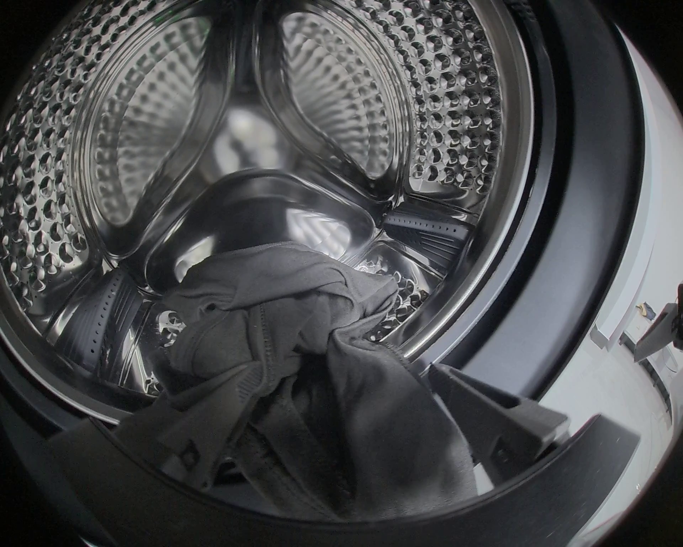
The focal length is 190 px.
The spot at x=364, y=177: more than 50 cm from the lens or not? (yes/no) No.
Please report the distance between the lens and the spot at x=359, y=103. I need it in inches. 9 in.
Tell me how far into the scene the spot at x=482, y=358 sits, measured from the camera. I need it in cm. 9 cm.
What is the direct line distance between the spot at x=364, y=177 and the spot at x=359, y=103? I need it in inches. 5 in.
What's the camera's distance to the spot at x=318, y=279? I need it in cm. 13 cm.
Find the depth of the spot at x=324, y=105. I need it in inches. 7 in.
